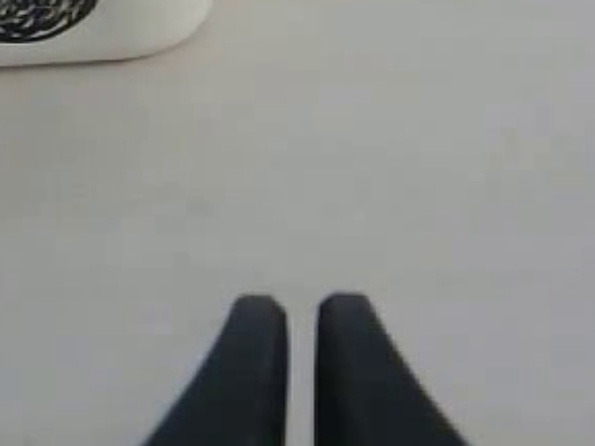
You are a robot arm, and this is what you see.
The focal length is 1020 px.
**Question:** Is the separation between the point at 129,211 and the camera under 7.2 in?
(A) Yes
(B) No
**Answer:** (B)

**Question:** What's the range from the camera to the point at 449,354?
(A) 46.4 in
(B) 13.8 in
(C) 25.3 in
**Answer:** (B)

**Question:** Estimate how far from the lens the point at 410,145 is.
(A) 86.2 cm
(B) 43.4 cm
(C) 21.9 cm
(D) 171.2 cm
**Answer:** (B)

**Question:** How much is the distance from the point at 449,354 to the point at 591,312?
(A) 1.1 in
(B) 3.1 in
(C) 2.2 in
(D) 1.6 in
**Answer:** (C)

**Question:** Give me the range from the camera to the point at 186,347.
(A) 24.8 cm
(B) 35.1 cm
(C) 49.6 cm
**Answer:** (B)

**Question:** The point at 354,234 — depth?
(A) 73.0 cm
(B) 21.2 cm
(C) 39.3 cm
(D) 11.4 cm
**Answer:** (C)

